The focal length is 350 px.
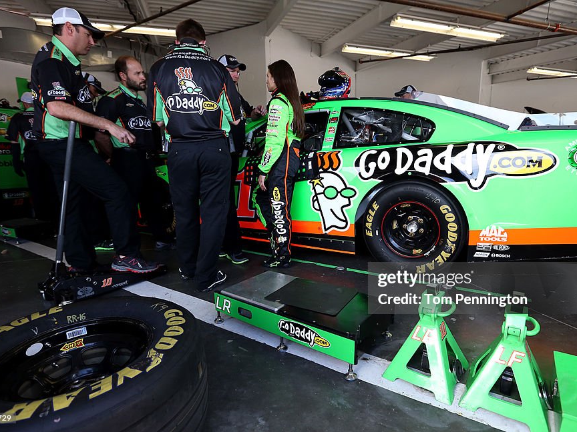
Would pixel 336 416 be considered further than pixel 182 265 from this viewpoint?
No

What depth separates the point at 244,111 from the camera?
4253mm

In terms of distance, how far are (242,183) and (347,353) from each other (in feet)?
7.46

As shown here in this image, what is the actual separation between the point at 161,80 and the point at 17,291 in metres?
2.02

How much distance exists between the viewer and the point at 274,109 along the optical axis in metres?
2.92

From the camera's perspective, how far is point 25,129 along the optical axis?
5.19 metres

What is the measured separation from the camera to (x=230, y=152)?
2.96 metres

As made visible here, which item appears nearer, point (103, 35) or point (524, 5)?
point (103, 35)

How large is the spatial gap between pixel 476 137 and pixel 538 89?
1671 centimetres

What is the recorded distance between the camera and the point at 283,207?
3056mm

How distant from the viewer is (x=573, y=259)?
7.85 ft

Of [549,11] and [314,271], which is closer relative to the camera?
[314,271]

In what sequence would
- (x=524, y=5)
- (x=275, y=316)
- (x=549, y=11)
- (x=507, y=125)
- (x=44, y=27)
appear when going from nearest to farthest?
(x=275, y=316), (x=507, y=125), (x=524, y=5), (x=549, y=11), (x=44, y=27)

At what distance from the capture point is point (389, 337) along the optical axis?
6.55 feet

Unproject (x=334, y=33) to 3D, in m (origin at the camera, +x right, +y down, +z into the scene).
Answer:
(1.44, -5.65, 10.82)

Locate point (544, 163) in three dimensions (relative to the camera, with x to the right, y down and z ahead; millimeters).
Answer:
(1719, -356, 2303)

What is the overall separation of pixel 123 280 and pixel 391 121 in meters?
2.52

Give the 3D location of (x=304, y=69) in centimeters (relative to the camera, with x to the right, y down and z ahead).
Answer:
(52, -479, 1150)

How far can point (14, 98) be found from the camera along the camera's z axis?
989 cm

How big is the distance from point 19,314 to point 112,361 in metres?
1.39

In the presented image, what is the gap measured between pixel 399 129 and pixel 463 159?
572mm

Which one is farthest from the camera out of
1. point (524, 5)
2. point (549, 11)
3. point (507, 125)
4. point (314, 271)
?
point (549, 11)

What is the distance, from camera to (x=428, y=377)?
151cm
